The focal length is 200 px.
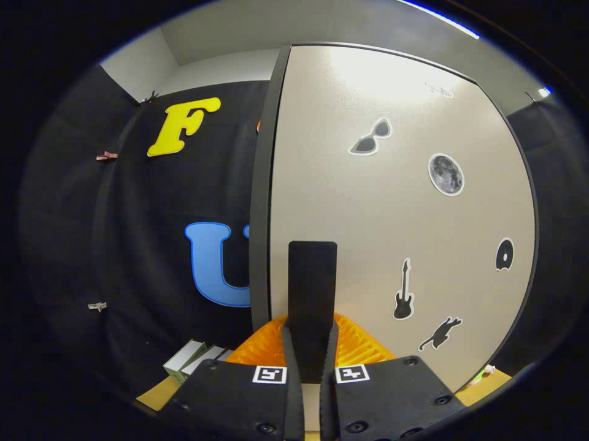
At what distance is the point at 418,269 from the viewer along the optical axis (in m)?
0.138

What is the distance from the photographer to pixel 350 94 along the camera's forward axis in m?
0.161

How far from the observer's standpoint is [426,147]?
0.146 meters

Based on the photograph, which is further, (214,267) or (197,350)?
(214,267)

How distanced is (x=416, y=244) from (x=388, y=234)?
0.029 metres

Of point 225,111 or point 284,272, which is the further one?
point 225,111

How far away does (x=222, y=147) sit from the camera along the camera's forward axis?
1.986ft

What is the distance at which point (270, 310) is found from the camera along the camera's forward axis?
14.5 centimetres

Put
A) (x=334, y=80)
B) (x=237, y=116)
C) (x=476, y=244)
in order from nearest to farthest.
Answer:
(x=476, y=244) < (x=334, y=80) < (x=237, y=116)

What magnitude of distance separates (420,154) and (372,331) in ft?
0.619

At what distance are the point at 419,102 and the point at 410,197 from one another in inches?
5.51

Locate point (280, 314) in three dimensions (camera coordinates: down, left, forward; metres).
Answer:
(0.087, 0.013, 0.143)

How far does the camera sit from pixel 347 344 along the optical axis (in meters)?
0.087

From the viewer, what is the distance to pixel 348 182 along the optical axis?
15.2 centimetres

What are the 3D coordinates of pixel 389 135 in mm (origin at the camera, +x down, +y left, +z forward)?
(-92, -87, 152)

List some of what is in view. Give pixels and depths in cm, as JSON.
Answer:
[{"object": "cabinet door", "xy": [404, 201], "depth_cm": 14.5}]

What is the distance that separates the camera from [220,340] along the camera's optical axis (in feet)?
1.677

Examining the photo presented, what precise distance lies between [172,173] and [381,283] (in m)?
0.711
